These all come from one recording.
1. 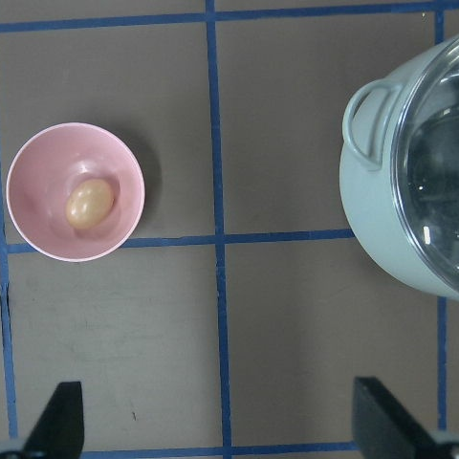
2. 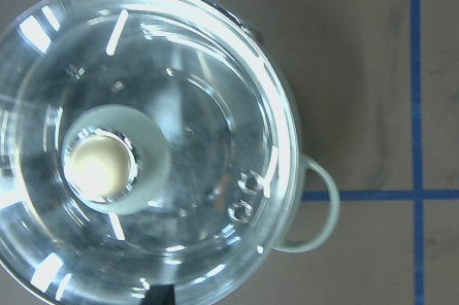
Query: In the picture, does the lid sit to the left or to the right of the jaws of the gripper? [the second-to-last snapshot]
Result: right
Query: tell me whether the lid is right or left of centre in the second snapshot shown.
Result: left
